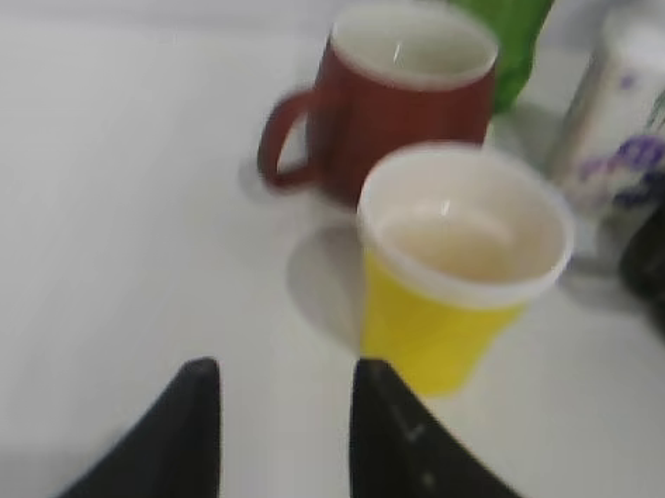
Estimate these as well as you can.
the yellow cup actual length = 9.3 centimetres
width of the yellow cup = 6.6 centimetres
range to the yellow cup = 23.3 centimetres
